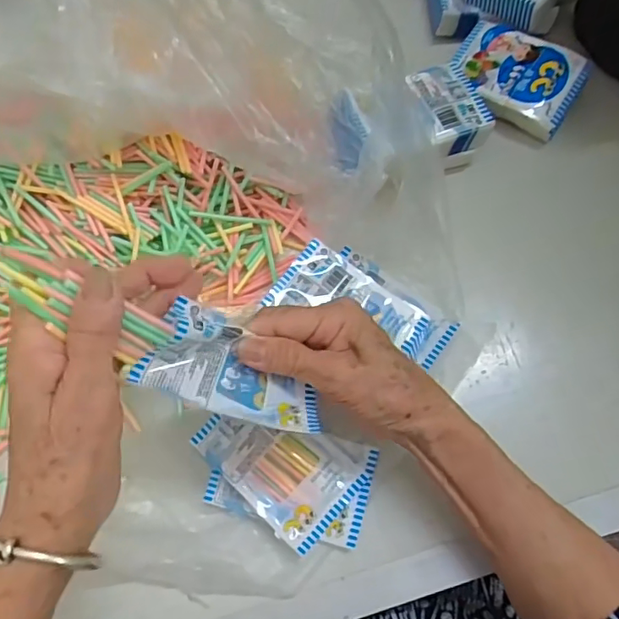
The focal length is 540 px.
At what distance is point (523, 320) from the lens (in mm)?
479

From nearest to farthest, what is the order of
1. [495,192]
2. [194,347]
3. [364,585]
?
[194,347] < [364,585] < [495,192]

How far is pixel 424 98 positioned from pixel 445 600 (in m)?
0.387

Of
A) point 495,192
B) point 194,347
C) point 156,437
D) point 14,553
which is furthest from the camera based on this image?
point 495,192

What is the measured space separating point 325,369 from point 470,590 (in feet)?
0.832

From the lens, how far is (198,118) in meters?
0.364

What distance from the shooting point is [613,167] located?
0.470m

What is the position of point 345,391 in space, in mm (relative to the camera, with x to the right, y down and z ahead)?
(19, 45, 291)

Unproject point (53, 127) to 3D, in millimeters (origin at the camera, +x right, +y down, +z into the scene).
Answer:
(-195, -139, 411)

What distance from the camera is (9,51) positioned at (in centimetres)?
33.3

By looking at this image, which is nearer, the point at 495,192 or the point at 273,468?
the point at 273,468

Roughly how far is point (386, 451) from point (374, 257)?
143 mm

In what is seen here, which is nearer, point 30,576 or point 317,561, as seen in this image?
point 30,576

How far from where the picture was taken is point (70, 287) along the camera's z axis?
0.250 metres

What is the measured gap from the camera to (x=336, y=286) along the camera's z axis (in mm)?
397

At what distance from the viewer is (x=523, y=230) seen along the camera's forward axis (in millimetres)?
539

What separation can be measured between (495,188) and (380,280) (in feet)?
0.765

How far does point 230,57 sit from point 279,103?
4.9 centimetres

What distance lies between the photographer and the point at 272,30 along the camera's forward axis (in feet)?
1.372

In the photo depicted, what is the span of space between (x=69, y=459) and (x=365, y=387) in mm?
147

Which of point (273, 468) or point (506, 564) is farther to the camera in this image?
point (273, 468)

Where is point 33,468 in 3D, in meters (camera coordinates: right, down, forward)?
(-0.113, 0.065, 0.220)

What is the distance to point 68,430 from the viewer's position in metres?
0.222
